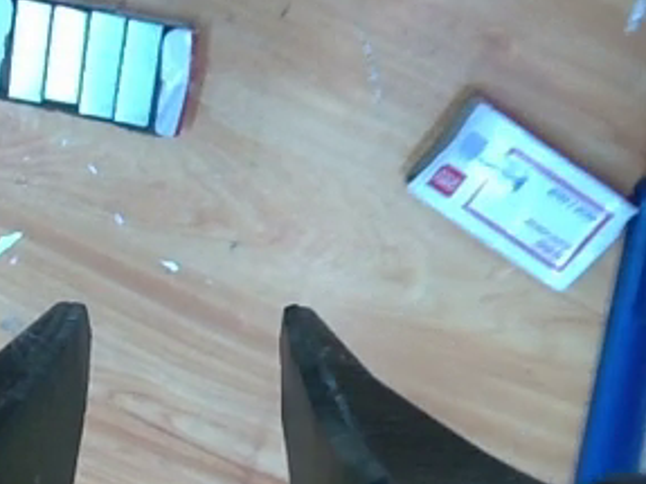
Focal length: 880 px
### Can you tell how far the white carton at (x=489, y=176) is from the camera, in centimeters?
29.5

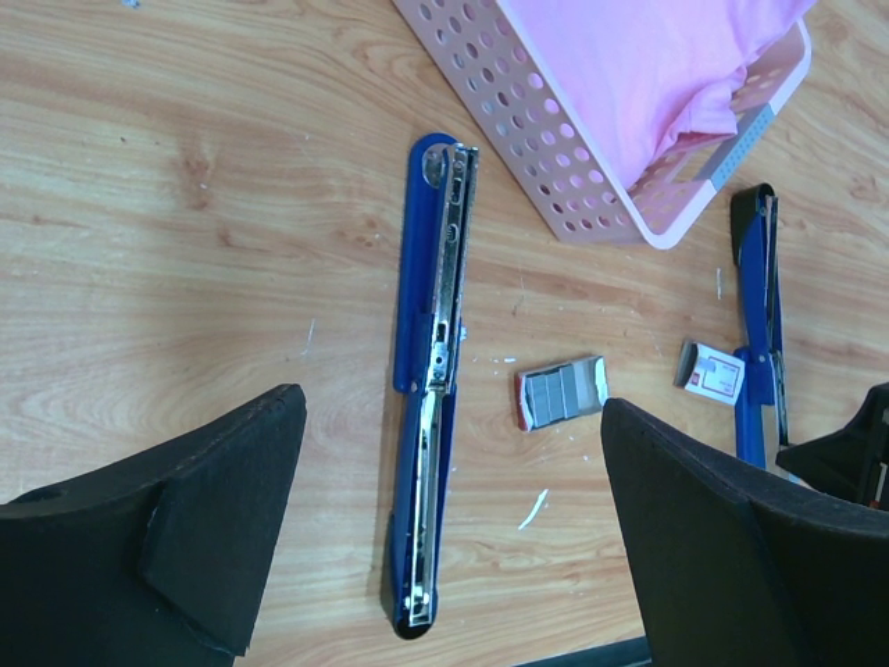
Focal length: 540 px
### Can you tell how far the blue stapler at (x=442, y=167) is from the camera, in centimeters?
30.4

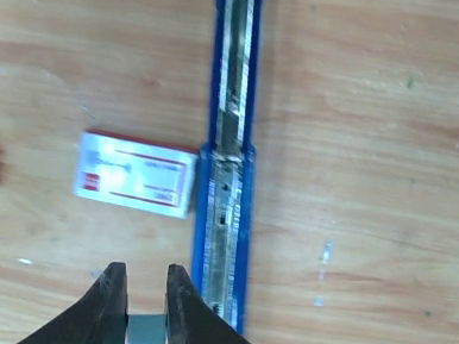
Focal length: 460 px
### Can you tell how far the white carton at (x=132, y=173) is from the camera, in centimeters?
27.0

